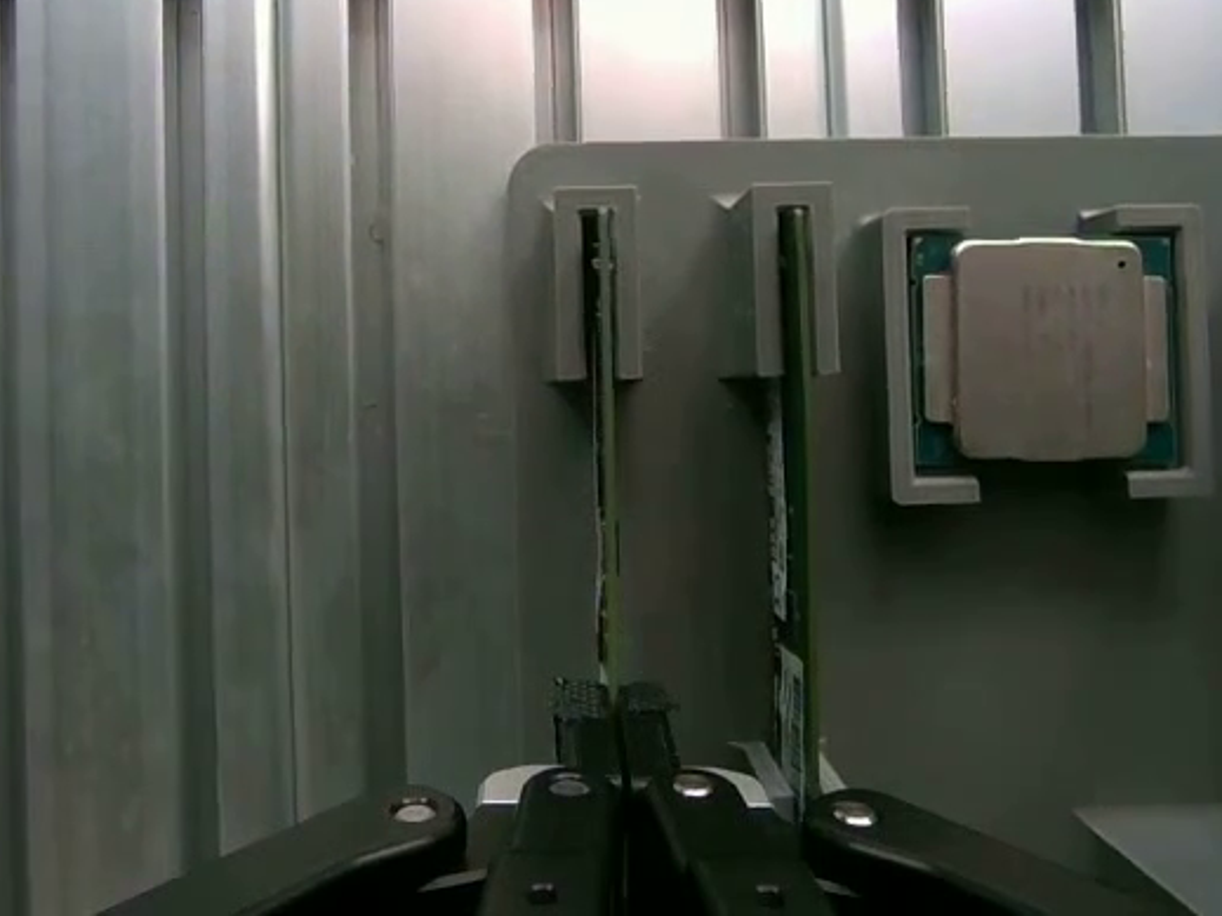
- Which way, left or right, is the wrong direction to pan the camera to centre the processor?
- Left
- Which way should the camera pan to push the grey holder tray at <992, 707> further from the centre of the view, left or right?
- Left
